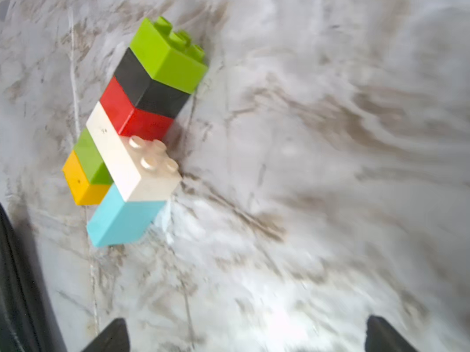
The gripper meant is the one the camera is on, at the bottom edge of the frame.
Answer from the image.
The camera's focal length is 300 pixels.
Along the gripper's axis, how far is the light blue brick at pixel (119, 223) ahead of the jaws in inches? A rough figure will do. -> 3
Can you tell how far the yellow brick at pixel (89, 193) is from the camera in inches? A rough figure will do. -> 7
Need to know: does aligning with the yellow brick at pixel (89, 193) require a leftward move of the jaws? -> Yes.
Please report the left/right offset of the light blue brick at pixel (119, 223) from the gripper. Report lengths in inches. A rough figure will do. -> left by 3
